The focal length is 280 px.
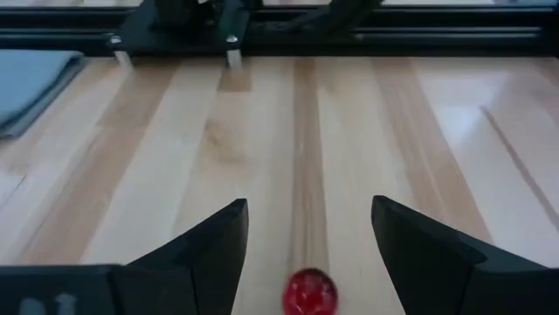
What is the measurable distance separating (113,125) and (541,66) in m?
0.378

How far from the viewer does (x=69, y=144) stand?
0.674ft

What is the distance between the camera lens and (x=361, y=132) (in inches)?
8.17

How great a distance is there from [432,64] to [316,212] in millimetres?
200

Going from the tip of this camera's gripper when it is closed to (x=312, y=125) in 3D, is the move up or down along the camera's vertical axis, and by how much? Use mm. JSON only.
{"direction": "up", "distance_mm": 45}

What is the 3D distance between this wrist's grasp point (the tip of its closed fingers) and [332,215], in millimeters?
58

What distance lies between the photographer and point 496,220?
0.159m

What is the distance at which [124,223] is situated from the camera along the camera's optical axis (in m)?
0.163

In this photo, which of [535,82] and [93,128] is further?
[535,82]

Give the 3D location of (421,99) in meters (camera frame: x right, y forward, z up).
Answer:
(0.115, 0.232, 0.050)

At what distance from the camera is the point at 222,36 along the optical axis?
0.261 metres

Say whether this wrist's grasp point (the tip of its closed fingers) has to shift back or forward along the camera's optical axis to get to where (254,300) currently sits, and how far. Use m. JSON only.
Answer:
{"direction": "forward", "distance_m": 0.025}

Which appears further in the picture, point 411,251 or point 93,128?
point 93,128

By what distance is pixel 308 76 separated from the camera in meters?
0.256

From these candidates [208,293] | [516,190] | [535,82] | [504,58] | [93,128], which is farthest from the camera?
[504,58]

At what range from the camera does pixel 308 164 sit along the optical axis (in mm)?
188

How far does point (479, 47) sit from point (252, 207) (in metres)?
0.271

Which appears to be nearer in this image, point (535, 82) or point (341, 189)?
point (341, 189)

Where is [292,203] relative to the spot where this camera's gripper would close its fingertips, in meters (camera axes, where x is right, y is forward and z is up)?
(-0.004, 0.060, -0.007)

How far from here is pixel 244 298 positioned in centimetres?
13.5

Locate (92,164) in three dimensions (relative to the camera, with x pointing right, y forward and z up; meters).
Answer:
(-0.130, 0.192, -0.003)

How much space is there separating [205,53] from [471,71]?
0.250 meters

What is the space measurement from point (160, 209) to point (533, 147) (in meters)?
0.252

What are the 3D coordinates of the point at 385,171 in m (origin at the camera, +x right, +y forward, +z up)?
(0.067, 0.183, -0.008)

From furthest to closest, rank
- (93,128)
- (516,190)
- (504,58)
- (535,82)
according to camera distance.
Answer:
(504,58)
(535,82)
(93,128)
(516,190)

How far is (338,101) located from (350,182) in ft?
0.267

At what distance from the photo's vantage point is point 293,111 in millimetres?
224
